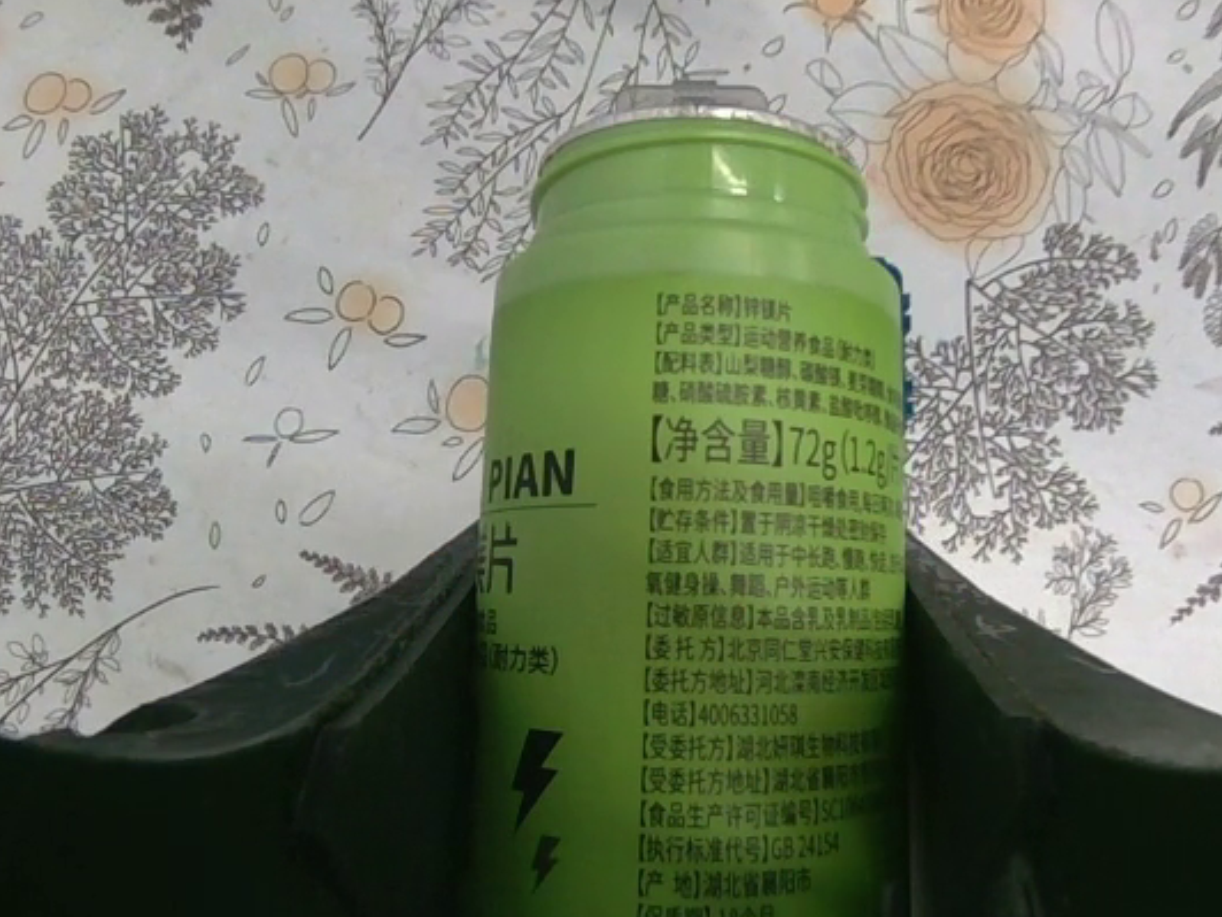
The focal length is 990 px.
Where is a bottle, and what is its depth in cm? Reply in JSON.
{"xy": [690, 548], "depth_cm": 9.3}
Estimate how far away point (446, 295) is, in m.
0.23
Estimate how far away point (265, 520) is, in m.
0.22
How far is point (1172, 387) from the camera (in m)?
0.22
